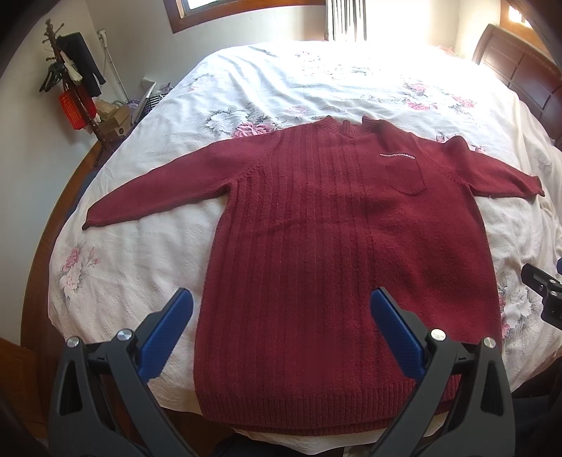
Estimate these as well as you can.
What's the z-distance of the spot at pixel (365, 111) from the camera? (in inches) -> About 19.3in from the camera.
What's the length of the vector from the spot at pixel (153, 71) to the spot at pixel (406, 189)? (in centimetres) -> Close to 255.8cm.
